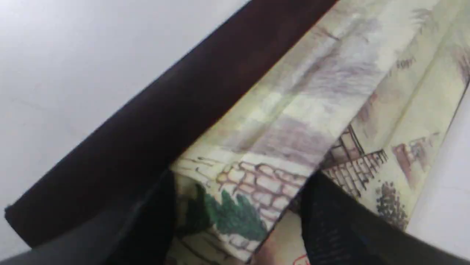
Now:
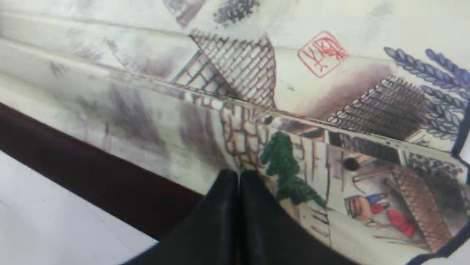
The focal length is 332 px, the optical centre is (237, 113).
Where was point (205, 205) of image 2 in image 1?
on the gripper
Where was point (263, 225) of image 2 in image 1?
on the gripper
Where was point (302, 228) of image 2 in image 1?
on the gripper
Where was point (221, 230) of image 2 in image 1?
on the gripper
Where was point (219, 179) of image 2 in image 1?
on the gripper
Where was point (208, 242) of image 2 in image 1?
on the gripper
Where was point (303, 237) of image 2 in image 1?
on the gripper
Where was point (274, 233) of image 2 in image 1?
on the gripper
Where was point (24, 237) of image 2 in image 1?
out of view
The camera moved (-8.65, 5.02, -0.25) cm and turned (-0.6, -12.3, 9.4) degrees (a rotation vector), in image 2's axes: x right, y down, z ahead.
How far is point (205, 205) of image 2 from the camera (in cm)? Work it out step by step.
In image 1: it moves with the camera, so can't triangulate
Depth by eye ≈ 8.8 cm
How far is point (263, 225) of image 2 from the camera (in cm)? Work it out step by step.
In image 1: it moves with the camera, so can't triangulate
Depth by eye ≈ 7.8 cm
